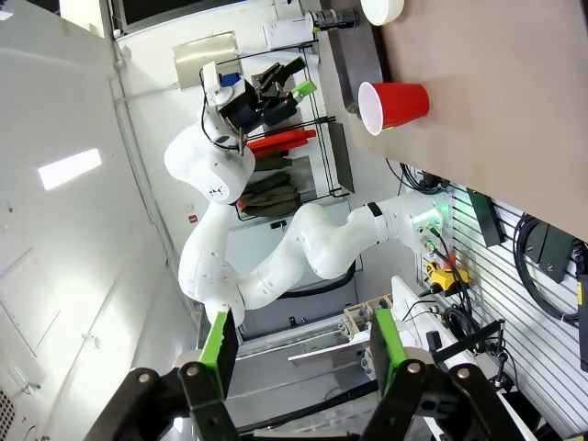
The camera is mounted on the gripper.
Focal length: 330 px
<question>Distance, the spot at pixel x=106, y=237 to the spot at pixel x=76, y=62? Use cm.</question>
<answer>Approximately 156.5 centimetres.</answer>
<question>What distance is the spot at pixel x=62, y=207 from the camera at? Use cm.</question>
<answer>Roughly 186.0 centimetres from the viewpoint.</answer>
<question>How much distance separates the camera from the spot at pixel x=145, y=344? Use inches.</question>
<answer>It's about 100.0 inches away.</answer>
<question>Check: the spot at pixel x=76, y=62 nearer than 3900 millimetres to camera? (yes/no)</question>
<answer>Yes.</answer>
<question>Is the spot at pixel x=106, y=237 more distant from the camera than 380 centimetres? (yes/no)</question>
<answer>No.</answer>
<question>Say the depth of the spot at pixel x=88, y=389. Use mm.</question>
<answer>That's 1586 millimetres.</answer>
